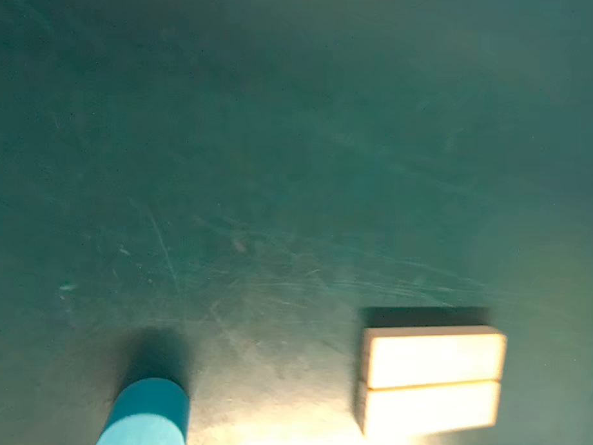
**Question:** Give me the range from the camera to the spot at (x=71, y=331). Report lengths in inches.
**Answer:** 7.8

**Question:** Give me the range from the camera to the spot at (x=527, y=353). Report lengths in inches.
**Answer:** 9.1

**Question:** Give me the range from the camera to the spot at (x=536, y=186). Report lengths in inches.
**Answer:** 8.7

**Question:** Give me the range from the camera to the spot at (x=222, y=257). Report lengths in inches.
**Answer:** 8.0

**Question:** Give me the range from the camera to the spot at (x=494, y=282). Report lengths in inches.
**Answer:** 8.8

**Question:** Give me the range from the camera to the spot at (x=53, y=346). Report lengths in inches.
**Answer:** 7.8

